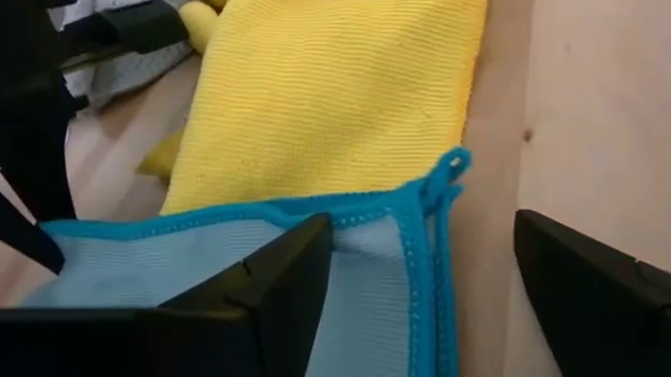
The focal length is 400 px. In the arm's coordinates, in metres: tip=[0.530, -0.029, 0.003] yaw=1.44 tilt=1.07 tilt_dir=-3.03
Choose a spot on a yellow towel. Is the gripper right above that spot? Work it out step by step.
Yellow towel: at (328, 114)
Where the gripper would land: (421, 226)
Offset right in the image ≈ -0.024 m
Offset up in the image ≈ 0.039 m
Image right, in the arm's axes = (cos(yaw), sin(yaw)) = (cos(1.44), sin(1.44)) = (0.130, 0.991)
Image up, in the arm's axes = (-sin(yaw), cos(yaw)) = (-0.991, 0.130)
Move = offset right · image right + offset up · image up = -0.024 · (0.130, 0.991) + 0.039 · (-0.991, 0.130) = (-0.042, -0.019) m
New position = tip + move = (0.530, -0.029) + (-0.042, -0.019) = (0.488, -0.048) m
Length of the move = √((-0.042)² + (-0.019)²) = 0.046 m
Lined up (within 0.02 m)? 0.046 ≥ 0.02, so no
